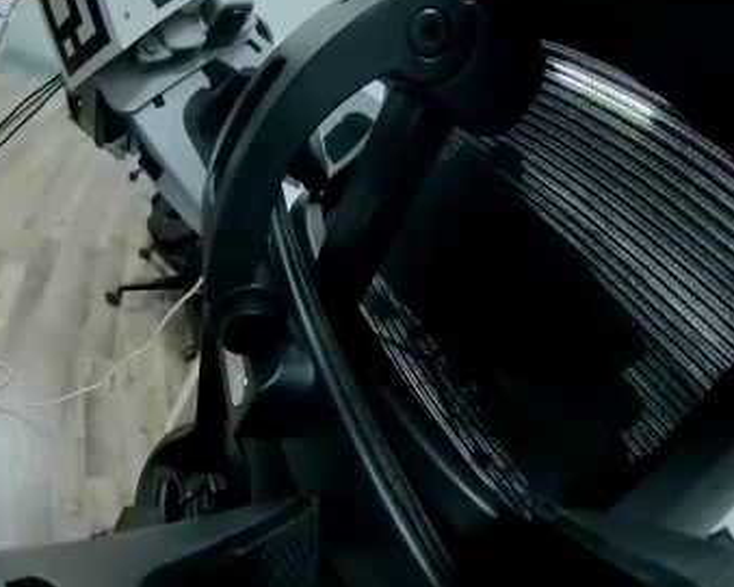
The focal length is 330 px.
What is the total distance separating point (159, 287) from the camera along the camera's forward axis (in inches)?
53.19

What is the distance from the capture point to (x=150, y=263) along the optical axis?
1527mm

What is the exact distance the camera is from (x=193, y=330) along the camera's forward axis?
54.75 inches

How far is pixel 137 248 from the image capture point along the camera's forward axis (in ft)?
5.067

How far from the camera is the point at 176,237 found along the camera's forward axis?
1079mm
